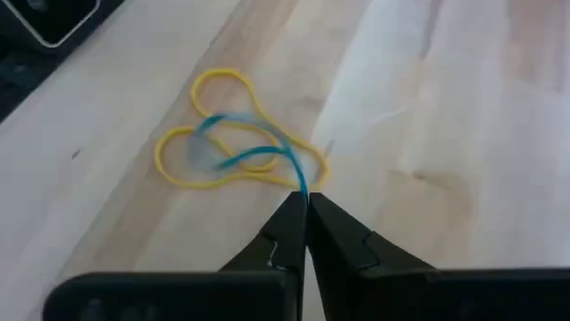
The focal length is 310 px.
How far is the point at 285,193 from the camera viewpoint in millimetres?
146

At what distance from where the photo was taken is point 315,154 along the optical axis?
15.6cm

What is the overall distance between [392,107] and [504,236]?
8.4 centimetres

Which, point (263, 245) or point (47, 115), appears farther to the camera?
point (47, 115)

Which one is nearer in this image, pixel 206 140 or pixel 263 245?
pixel 263 245

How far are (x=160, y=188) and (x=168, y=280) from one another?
0.384ft

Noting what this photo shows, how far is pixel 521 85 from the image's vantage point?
0.614 ft

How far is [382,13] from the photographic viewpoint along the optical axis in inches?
7.98

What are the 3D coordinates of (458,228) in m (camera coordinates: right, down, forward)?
(0.082, 0.032, 0.147)

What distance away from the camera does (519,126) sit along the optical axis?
0.174 metres

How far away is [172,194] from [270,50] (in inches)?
3.90

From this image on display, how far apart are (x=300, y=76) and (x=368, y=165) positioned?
6.3 centimetres

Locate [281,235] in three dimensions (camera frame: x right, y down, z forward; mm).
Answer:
(-1, 17, 72)

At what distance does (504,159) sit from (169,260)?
17.5 cm

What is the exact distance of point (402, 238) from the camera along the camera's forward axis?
14.2 centimetres

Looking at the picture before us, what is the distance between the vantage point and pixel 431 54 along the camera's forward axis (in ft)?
0.628

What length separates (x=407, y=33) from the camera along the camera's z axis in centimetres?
19.7

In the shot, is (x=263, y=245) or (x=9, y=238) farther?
(x=9, y=238)

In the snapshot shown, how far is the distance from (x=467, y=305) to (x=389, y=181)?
122 mm

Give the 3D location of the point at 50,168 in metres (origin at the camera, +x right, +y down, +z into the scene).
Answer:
(-0.108, 0.004, 0.141)

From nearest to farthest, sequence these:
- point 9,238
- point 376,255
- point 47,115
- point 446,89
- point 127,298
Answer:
point 127,298
point 376,255
point 9,238
point 47,115
point 446,89

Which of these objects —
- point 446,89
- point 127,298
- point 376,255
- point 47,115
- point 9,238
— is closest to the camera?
point 127,298

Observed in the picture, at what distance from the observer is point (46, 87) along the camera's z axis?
6.22 inches
